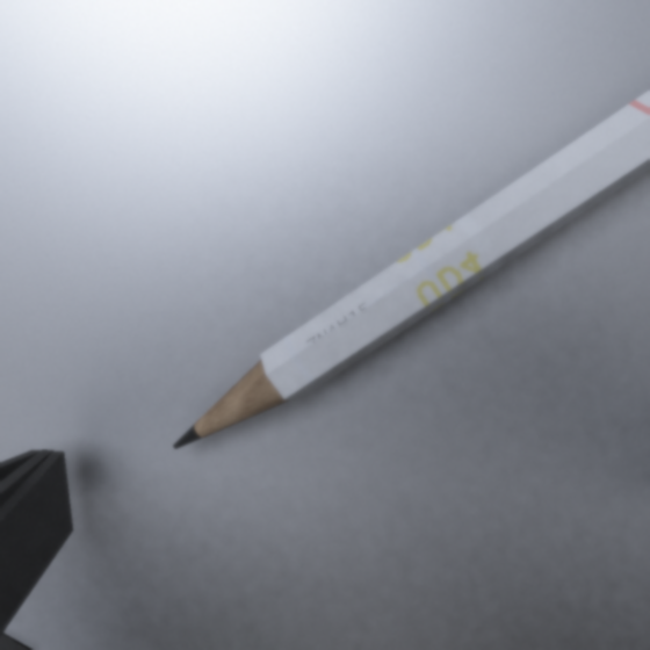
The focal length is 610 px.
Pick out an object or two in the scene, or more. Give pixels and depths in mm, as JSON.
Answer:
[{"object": "pencil", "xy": [441, 268], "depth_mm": 90}]

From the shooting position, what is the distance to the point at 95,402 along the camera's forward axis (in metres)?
0.106

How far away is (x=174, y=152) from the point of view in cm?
9.6

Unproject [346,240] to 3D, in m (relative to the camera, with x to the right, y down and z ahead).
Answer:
(0.003, -0.014, 0.099)

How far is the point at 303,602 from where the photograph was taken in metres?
0.115

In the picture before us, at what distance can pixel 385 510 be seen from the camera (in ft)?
0.362

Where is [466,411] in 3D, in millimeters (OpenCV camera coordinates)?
(24, 15, 105)

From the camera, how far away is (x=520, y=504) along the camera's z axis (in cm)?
10.9

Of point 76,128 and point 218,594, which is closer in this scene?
point 76,128

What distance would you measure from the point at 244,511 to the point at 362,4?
0.086 metres

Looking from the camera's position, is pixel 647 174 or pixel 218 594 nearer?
pixel 647 174

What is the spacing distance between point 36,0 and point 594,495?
121 mm

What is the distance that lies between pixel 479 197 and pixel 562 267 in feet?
0.058

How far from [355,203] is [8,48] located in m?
0.058

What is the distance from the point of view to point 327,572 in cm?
11.4

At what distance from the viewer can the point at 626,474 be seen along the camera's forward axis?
107 mm

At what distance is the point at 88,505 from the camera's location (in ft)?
0.366
